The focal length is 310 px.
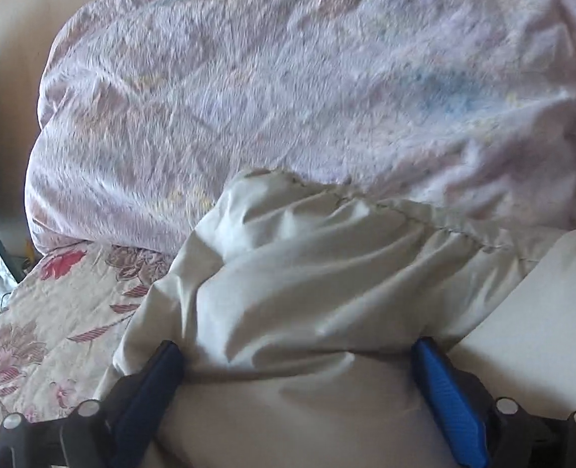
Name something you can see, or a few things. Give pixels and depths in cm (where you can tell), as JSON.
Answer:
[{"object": "floral bedspread", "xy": [23, 332]}, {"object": "heaped lilac duvet", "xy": [299, 86], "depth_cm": 21.5}]

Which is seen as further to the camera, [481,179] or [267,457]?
[481,179]

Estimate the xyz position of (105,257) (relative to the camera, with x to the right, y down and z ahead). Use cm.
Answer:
(-19.3, 2.0, 28.6)

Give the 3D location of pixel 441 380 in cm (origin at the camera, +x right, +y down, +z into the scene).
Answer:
(5.0, 4.7, 8.3)

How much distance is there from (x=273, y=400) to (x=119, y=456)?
0.054 metres

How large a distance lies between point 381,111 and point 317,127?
0.160 ft

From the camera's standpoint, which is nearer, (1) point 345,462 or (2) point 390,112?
(1) point 345,462

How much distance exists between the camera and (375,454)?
0.075m

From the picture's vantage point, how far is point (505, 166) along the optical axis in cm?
17.5

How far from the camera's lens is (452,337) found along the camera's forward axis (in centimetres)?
10.9

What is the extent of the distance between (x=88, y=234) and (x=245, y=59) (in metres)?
0.226

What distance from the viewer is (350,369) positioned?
3.83 inches

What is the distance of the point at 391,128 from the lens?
7.92 inches

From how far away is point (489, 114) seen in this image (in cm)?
17.5

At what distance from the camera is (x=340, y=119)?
0.212m

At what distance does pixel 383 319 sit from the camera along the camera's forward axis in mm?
104

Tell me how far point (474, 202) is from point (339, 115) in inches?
4.44

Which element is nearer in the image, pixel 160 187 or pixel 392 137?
pixel 392 137
